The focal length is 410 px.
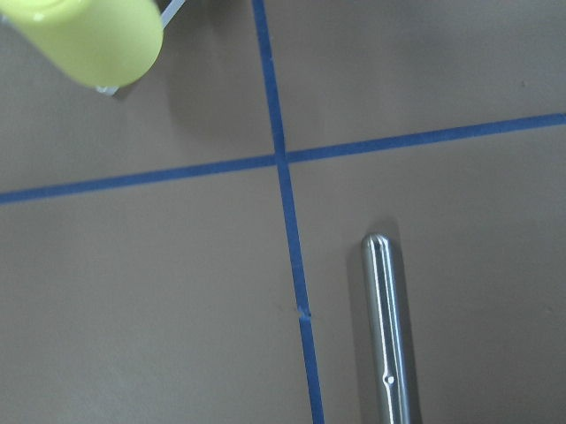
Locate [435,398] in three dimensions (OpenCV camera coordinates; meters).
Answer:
(0.130, 0.159, 0.352)

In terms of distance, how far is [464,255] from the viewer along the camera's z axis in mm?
345

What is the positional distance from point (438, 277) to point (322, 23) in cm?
23.3

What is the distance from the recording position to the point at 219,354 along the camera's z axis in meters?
0.356

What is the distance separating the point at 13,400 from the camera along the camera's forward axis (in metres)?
0.364

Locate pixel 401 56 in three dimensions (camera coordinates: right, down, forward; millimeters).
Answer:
(97, -130, 338)

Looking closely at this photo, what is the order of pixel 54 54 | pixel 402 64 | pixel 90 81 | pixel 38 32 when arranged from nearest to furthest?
1. pixel 38 32
2. pixel 54 54
3. pixel 90 81
4. pixel 402 64

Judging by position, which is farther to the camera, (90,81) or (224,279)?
(224,279)

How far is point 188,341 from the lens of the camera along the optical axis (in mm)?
356

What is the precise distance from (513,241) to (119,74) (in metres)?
0.326

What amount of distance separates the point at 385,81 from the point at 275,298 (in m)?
0.203

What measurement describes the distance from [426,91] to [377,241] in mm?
130

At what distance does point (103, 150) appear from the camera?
1.149 feet

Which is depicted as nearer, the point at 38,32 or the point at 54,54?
the point at 38,32

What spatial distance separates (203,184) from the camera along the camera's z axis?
34.9cm

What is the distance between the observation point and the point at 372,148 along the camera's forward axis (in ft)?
1.125

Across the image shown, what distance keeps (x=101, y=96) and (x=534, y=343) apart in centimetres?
42.2

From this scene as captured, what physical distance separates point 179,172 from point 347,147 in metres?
0.143

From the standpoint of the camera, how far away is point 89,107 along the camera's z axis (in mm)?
348

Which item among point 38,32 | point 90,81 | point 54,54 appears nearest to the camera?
point 38,32

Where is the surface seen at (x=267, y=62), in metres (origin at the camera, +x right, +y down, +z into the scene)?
(-0.013, -0.127, 0.342)

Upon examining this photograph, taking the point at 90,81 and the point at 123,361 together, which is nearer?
the point at 90,81

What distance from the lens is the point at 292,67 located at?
1.120 feet
